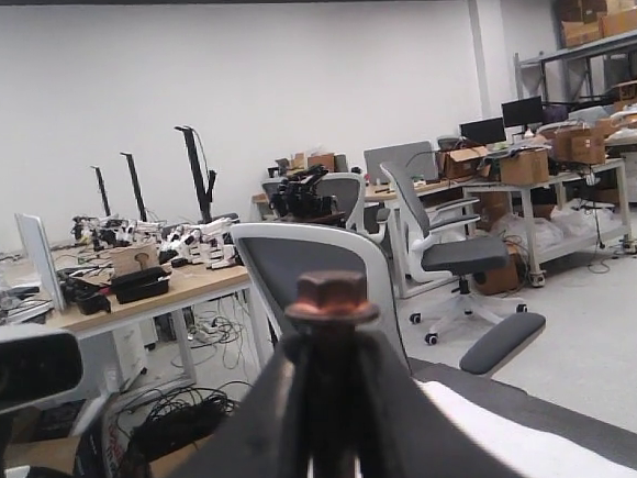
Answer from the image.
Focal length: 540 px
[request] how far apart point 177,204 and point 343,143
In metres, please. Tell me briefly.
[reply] As the crow flies, point 177,204 to point 343,143 is 1.70 m.
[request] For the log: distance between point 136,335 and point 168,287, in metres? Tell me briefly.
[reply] In the real scene, point 136,335 and point 168,287 are separated by 1.53 m, point to point.
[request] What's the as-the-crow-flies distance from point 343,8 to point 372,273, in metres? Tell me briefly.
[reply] Point 343,8 and point 372,273 are 4.72 m apart.
